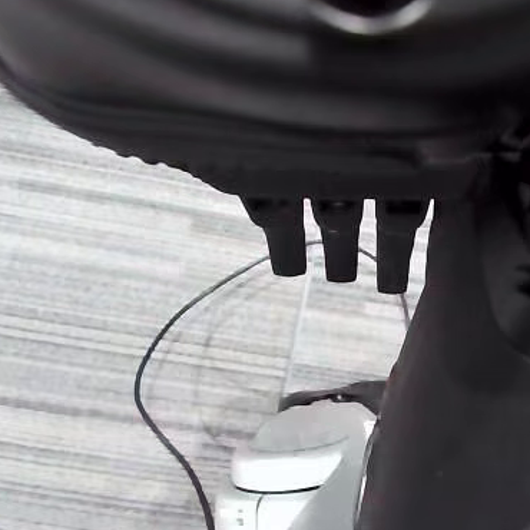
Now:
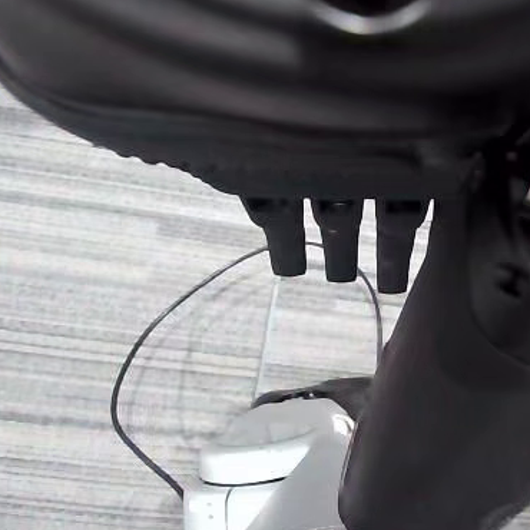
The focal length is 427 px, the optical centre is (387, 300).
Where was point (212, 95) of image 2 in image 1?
on the gripper
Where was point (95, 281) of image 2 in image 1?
moved
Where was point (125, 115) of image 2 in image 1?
on the gripper
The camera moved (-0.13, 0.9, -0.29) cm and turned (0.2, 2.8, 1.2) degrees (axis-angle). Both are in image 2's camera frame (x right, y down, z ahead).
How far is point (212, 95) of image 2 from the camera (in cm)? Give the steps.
Match in image 1: it moves with the camera, so can't triangulate
Estimated depth ≈ 5.1 cm
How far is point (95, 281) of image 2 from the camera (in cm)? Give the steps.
Match in image 1: it moved, so can't triangulate
Estimated depth ≈ 6.5 cm
